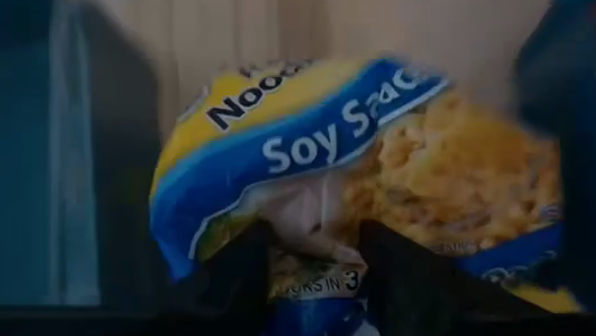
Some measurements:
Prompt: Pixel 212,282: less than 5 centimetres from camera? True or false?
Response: False

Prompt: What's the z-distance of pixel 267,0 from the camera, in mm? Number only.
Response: 194

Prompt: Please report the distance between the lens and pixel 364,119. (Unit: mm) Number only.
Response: 99

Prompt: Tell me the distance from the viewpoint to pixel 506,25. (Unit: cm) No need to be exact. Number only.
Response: 18

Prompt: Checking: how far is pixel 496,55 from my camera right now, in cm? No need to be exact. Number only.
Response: 18

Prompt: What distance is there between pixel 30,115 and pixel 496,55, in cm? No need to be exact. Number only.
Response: 25

